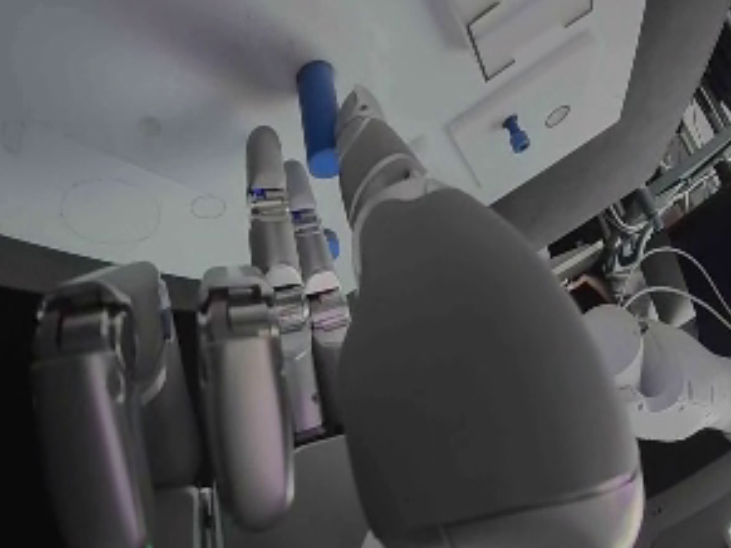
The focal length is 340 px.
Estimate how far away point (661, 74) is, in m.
0.266
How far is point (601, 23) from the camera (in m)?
0.179
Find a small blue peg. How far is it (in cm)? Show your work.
Location: (317, 109)
Opposite edges: (312, 61), (328, 176)
Size in the image = √((328 - 312)² + (176 - 61)²) = 116 px
Actual size ≈ 4.4 cm
Depth = focal length · actual size / size in the image = 340 · 4.4 / 116 = 12.9 cm
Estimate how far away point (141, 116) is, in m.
0.127
